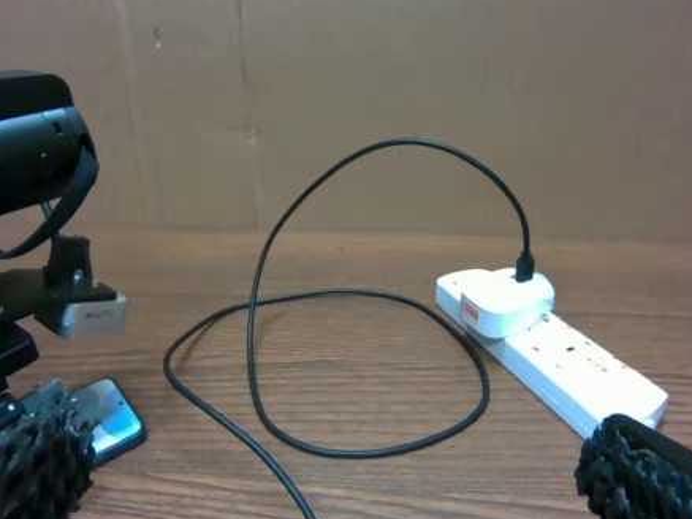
farther one between the point at (437,122) and the point at (262,371)	the point at (437,122)
farther one between the point at (29,65) and the point at (163,470)	the point at (29,65)
farther one between the point at (184,204) and the point at (466,299)	the point at (184,204)
the point at (653,508) depth (from camera)	8.1 cm
true distance the point at (29,65) to the point at (262,371)	48.0 cm
